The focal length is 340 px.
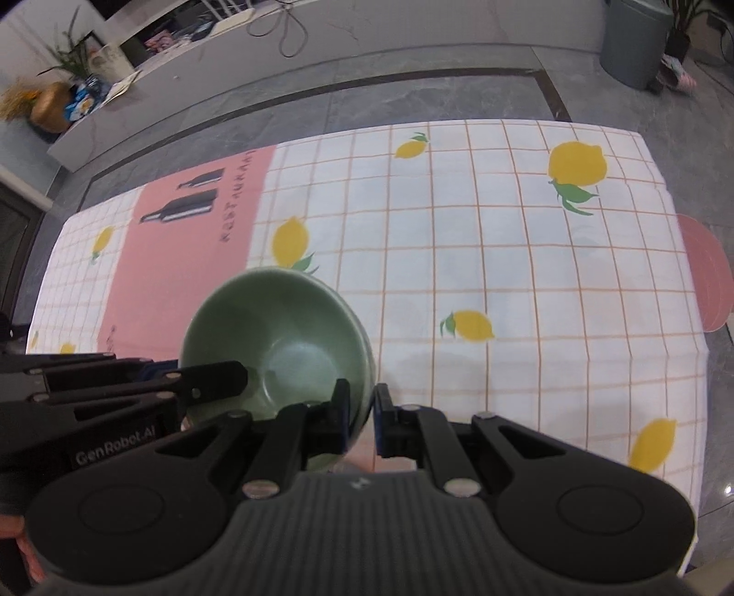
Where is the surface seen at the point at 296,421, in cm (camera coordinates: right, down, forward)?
(-1.8, 3.0, 8.7)

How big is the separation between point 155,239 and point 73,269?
29.8cm

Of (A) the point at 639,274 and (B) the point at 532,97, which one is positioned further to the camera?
(B) the point at 532,97

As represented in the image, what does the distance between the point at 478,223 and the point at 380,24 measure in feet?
3.879

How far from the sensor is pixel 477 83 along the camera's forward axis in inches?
36.87

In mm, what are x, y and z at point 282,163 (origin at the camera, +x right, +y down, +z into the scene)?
(-112, -201, 438)

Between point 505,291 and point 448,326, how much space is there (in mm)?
67

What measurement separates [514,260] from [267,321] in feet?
0.841

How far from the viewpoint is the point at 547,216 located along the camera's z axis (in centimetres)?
32.3

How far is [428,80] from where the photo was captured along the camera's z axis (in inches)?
38.99

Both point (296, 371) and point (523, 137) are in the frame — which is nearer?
point (296, 371)

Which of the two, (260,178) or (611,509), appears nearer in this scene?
(611,509)

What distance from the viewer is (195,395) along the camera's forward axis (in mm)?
136

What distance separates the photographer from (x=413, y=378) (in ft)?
1.018

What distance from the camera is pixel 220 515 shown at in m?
0.046

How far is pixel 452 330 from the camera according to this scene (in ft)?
1.032

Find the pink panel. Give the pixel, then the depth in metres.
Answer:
(184, 257), 0.434 metres

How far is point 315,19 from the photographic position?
0.952 meters
